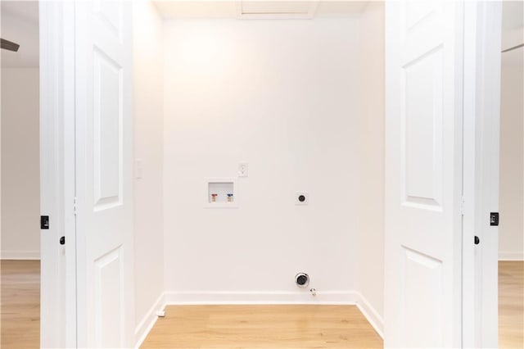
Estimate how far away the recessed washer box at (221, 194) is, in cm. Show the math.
Opposite edges: (205, 192), (239, 192)
Physical size ≈ 29.3 cm
Size in pixels = 239 − 205 = 34 px
Focal length ≈ 320 px
Depth = focal length × physical size / size in pixels = 320 × 29.3 / 34 = 275.8 cm
